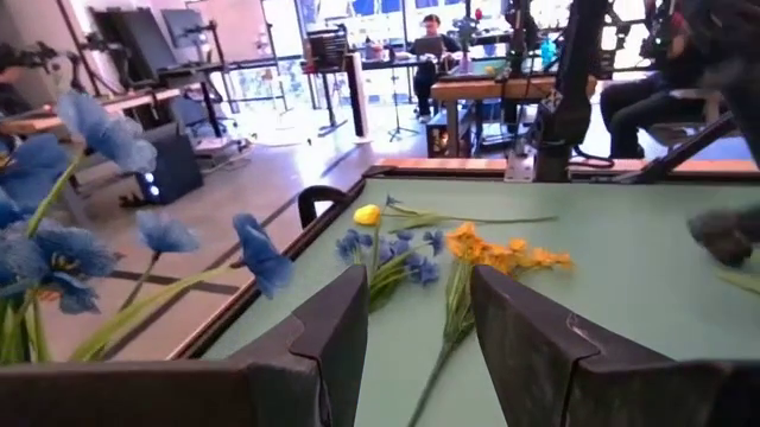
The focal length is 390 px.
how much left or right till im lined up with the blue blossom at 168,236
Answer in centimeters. left by 11.4 centimeters
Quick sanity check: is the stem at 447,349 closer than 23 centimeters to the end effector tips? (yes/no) no
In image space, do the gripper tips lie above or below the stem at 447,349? above
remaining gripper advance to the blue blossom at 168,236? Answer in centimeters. 7.3 centimeters
